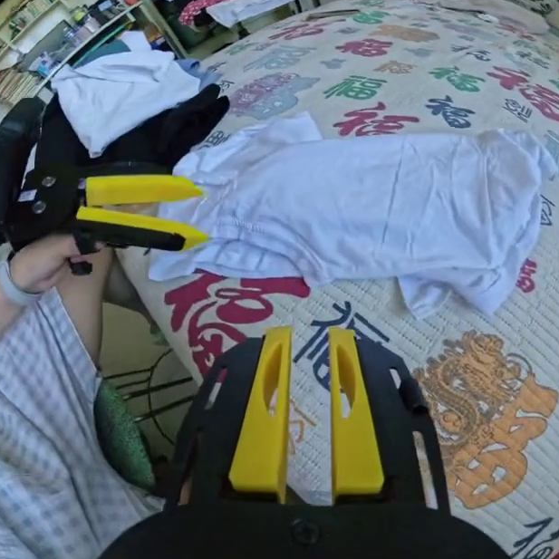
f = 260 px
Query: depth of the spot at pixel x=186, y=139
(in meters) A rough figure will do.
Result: 0.40m
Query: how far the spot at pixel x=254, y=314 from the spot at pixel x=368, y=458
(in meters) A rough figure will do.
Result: 0.22m
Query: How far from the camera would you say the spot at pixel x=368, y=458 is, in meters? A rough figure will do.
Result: 0.05m
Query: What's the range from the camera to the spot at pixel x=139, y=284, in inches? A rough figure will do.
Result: 14in
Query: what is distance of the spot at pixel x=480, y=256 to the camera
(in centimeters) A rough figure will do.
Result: 20cm
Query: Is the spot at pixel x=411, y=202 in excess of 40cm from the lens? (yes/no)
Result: No
